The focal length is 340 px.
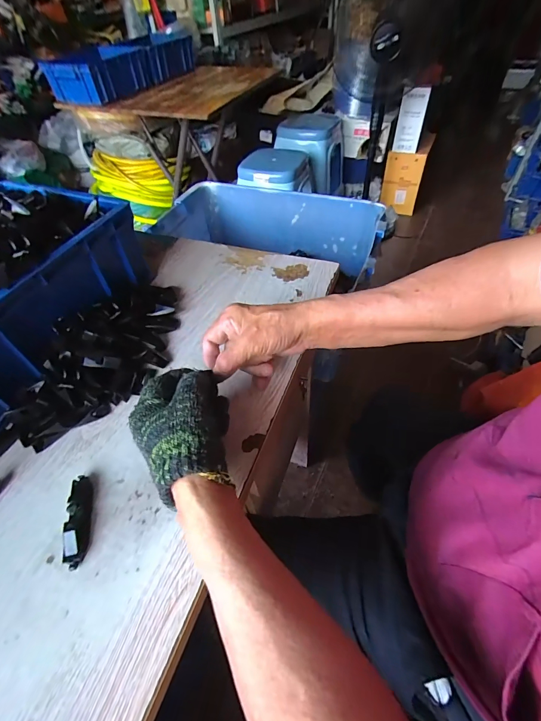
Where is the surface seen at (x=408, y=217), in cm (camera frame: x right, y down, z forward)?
(89.4, -92.9, 217.7)

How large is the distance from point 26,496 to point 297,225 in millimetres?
812

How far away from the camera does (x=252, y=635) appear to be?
0.221 m

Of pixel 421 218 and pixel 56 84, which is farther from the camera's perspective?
pixel 421 218

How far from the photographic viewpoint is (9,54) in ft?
6.247

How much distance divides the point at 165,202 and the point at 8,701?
1933 millimetres

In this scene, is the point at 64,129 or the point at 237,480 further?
the point at 64,129

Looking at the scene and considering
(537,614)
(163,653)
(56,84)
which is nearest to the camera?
(537,614)

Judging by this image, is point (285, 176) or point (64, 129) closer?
point (285, 176)

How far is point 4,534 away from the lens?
320mm

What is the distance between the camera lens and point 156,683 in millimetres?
248

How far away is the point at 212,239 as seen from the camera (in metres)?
0.999

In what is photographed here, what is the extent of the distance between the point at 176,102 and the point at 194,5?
0.937 m

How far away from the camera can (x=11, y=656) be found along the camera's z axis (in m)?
0.261

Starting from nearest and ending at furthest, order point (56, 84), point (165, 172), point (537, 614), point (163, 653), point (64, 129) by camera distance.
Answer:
1. point (537, 614)
2. point (163, 653)
3. point (56, 84)
4. point (165, 172)
5. point (64, 129)

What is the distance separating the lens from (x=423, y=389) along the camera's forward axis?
50.41 inches

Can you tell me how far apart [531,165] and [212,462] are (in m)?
2.202

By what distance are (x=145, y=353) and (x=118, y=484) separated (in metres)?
0.169

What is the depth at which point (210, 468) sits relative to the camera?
0.265 m

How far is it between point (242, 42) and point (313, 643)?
2.631 meters

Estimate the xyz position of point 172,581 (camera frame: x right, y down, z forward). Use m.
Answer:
(-0.085, 0.190, 0.289)

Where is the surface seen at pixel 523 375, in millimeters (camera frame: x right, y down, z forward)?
(507, 31, 672)

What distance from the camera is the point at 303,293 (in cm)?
51.4
